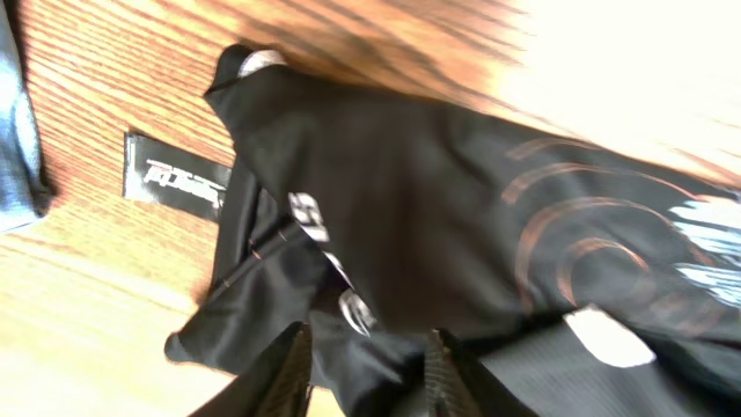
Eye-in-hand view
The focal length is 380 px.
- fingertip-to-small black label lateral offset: Left: 8.3cm
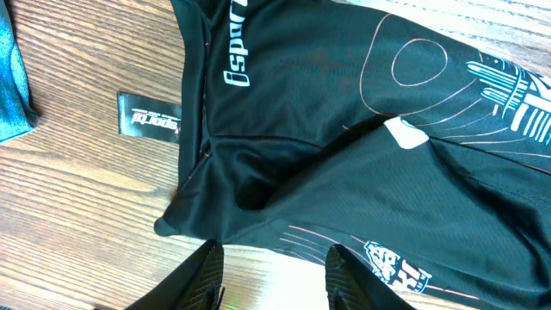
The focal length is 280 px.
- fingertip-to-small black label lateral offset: Left: 8.6cm
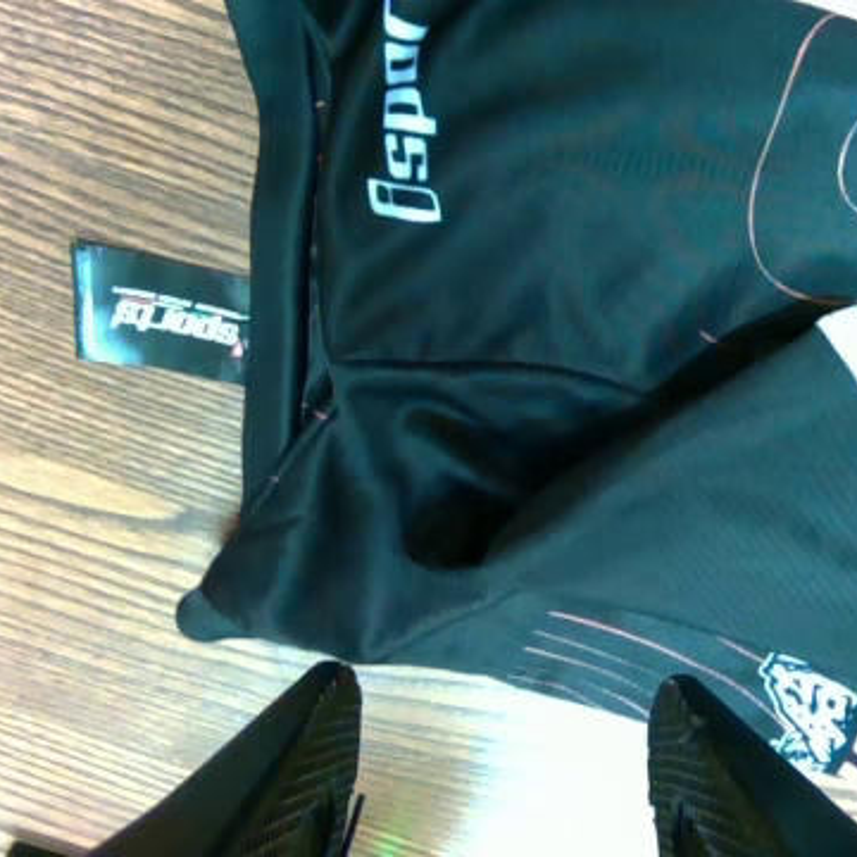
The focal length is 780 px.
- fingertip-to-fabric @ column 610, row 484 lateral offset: Right: 2.3cm
